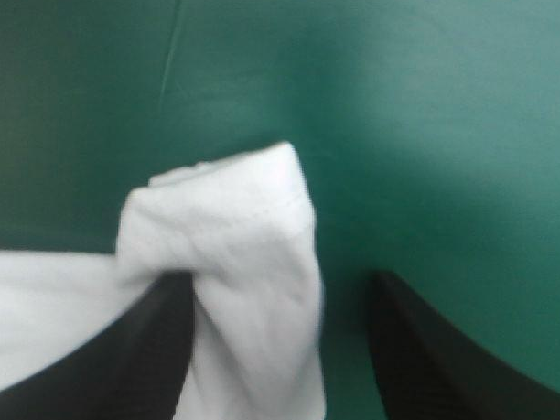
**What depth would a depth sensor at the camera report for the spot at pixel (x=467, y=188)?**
~109 mm

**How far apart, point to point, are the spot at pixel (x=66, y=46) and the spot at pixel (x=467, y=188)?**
~99 mm

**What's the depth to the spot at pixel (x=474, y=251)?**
~115 mm

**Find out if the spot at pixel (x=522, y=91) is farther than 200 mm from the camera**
no

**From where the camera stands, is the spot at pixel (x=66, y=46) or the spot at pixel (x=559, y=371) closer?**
the spot at pixel (x=66, y=46)

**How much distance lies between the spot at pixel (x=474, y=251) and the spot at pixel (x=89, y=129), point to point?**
~100 mm

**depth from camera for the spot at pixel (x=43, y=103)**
~108 mm

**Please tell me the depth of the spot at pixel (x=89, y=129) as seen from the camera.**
~109 mm

